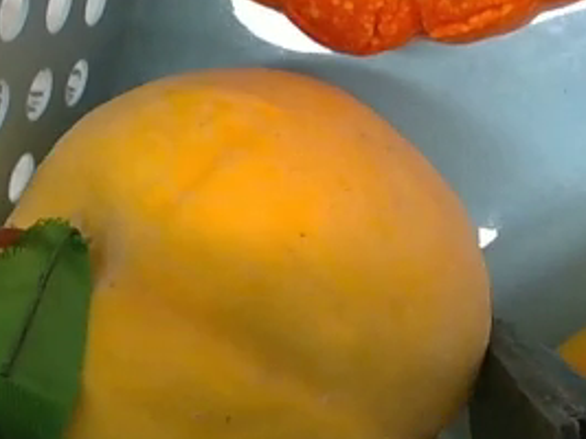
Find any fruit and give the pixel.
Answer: column 264, row 295
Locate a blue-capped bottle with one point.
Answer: I can't find the blue-capped bottle in this picture.
